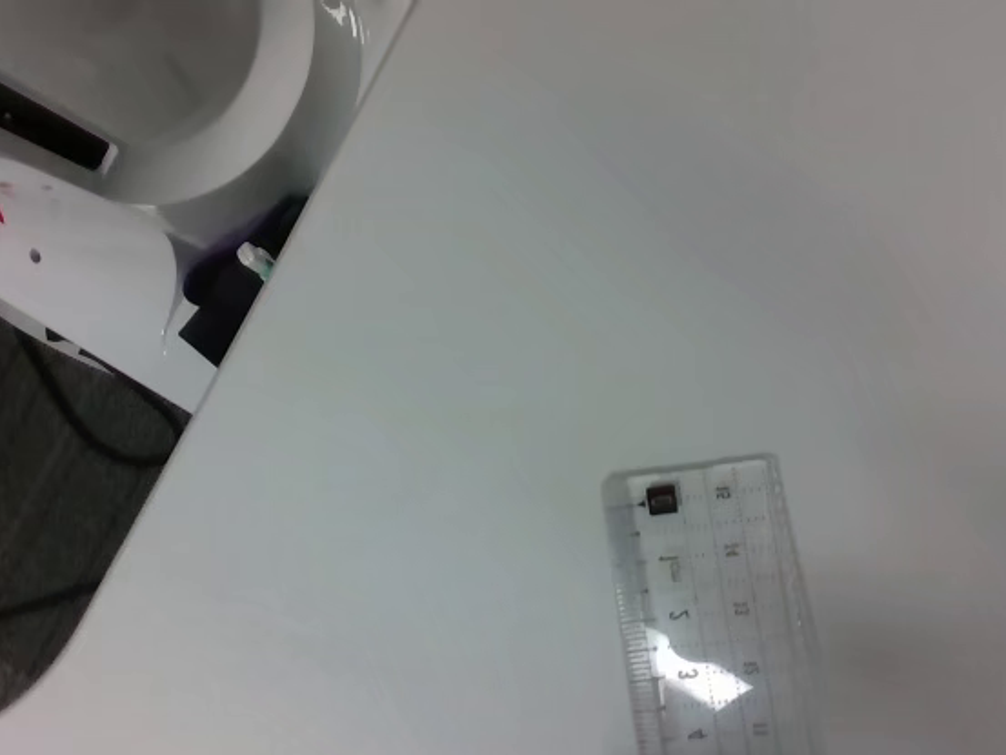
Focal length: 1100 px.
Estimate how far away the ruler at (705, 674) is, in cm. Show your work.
True span ~ 3.1 cm
Endpoints: (630, 684), (809, 662)
Span in the image = sqrt((809 - 630)**2 + (684 - 662)**2) = 180 px
Depth = focal length * true span / span in the image = 1100 * 3.1 / 180 = 18.9 cm
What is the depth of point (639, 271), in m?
0.196
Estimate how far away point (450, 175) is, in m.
0.201
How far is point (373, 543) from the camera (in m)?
0.203
